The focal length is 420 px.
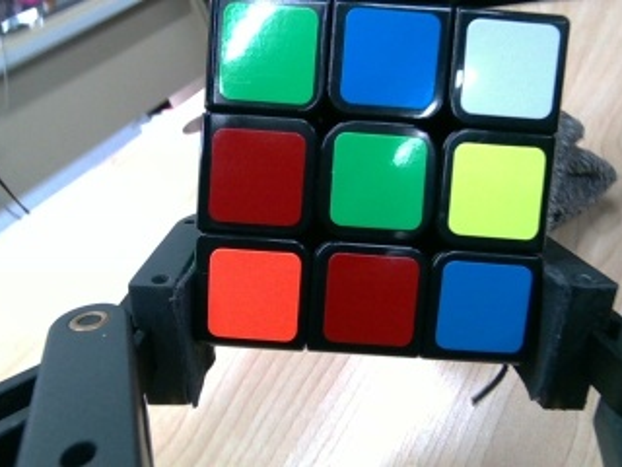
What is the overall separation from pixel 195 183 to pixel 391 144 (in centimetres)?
31.2

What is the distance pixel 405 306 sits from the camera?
0.08m

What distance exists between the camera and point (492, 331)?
8.0cm

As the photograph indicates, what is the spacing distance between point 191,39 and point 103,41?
391 millimetres

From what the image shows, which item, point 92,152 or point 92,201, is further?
point 92,152

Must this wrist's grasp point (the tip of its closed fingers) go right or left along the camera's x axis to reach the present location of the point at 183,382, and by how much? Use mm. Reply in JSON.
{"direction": "left", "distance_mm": 31}

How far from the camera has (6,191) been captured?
4.350 feet

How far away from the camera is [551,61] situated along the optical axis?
2.89 inches

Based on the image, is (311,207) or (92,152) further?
(92,152)

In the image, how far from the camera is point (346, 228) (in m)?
0.08

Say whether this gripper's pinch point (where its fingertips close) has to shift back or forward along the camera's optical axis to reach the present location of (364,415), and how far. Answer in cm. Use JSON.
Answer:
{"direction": "forward", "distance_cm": 5.7}

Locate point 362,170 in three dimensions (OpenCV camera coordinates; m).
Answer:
(0.009, -0.011, 0.077)

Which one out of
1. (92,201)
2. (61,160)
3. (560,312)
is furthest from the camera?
(61,160)

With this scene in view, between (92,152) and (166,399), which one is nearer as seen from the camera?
(166,399)

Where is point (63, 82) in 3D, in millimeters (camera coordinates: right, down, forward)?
(-839, -511, 1406)

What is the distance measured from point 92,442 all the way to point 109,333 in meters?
0.02

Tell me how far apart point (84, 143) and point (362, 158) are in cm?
166.8

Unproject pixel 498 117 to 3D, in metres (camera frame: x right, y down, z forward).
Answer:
(0.033, -0.021, 0.075)

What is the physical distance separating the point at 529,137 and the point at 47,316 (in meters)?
0.32

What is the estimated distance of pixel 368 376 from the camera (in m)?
0.18

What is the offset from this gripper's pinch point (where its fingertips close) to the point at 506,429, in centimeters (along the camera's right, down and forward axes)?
(6.2, 6.3, 3.8)

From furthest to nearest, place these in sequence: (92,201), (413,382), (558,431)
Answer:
1. (92,201)
2. (413,382)
3. (558,431)

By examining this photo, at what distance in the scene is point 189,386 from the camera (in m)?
0.08

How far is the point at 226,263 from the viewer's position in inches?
3.13

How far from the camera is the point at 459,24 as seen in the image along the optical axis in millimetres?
72

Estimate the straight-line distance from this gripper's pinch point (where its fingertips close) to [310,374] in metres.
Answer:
0.10
